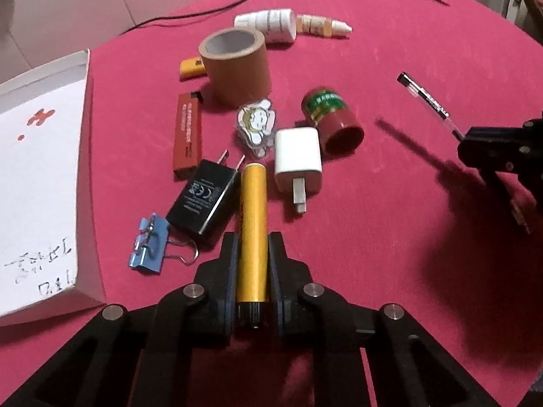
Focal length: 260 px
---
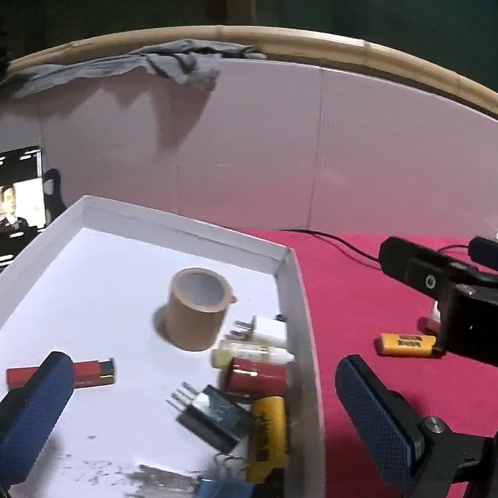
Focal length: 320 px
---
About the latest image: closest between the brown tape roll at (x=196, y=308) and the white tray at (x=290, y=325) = the brown tape roll
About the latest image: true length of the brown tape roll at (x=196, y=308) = 0.07 metres
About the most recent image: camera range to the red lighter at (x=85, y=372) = 0.20 metres
